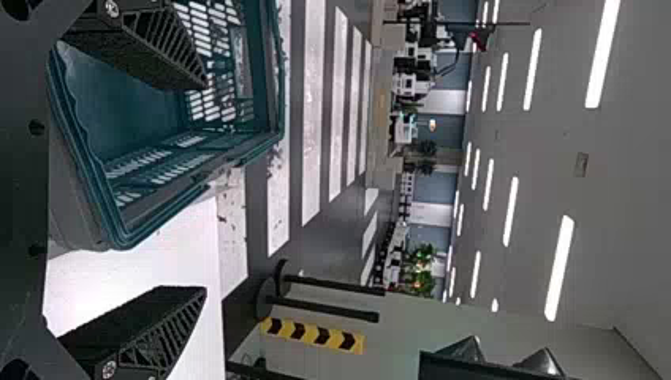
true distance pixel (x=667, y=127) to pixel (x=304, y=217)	288.2cm
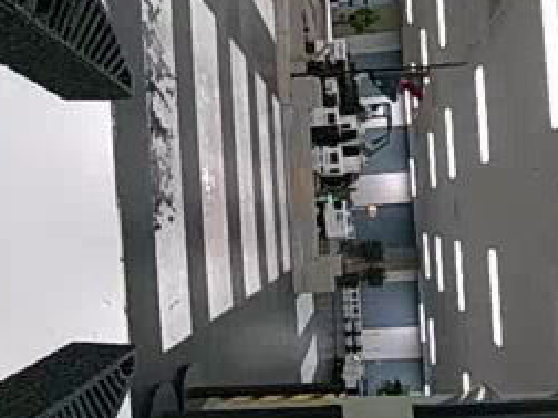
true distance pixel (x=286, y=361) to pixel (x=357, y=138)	559.6cm
